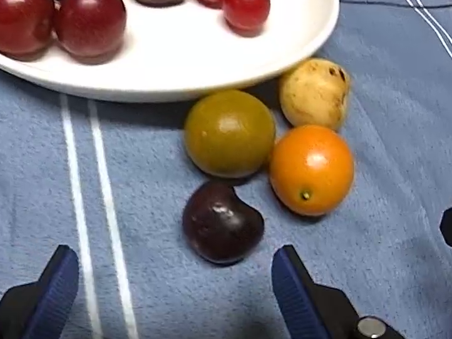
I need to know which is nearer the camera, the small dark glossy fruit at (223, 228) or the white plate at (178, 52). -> small dark glossy fruit
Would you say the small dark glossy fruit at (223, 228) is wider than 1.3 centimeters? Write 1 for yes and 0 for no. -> 1
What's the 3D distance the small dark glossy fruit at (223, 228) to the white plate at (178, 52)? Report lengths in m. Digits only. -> 0.115
